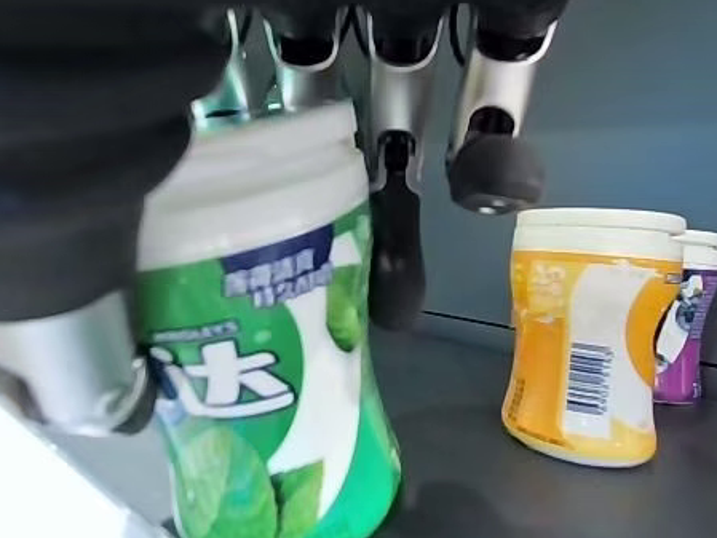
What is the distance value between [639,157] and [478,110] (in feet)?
0.918

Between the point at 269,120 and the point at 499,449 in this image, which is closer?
the point at 269,120

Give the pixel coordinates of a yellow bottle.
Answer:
(582, 329)

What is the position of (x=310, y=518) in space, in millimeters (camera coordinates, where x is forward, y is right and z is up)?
(106, -10, -52)

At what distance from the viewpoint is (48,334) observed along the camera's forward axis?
71mm

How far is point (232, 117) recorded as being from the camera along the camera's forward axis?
0.294ft

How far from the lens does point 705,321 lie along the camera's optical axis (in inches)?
11.49

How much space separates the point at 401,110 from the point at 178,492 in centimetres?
10.2

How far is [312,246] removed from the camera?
8.8 centimetres

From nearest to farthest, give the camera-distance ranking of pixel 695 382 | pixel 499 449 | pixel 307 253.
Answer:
pixel 307 253
pixel 499 449
pixel 695 382

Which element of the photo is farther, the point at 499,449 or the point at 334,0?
the point at 499,449

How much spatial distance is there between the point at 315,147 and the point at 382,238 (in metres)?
0.046

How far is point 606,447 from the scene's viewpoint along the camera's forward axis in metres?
0.203

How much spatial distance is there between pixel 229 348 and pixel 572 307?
6.45 inches

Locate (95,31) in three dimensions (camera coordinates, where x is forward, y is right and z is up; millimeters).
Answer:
(48, -26, 23)

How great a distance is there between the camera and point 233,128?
0.078 meters

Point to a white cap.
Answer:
(256, 185)

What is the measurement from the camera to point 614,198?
348 millimetres

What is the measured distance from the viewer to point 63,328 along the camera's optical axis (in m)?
0.071
